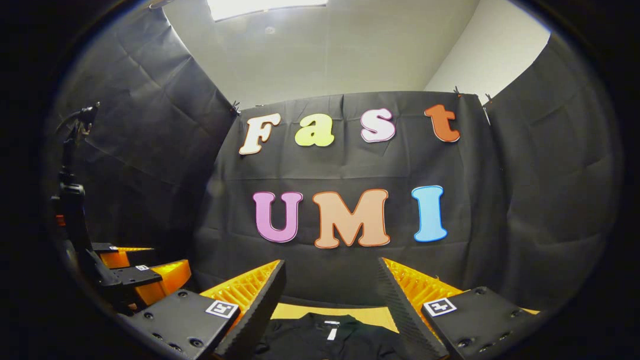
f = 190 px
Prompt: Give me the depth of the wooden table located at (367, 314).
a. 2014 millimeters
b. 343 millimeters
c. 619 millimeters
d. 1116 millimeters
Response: c.

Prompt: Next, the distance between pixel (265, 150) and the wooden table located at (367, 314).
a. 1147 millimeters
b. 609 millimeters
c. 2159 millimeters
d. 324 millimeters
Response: a.

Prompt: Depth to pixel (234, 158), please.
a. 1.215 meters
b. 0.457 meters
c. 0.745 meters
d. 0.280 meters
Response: a.

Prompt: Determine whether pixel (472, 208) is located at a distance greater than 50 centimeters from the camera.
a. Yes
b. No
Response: a.

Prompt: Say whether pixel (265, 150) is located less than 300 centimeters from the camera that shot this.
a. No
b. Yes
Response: b.

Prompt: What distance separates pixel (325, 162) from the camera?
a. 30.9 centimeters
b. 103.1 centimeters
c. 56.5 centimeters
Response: b.

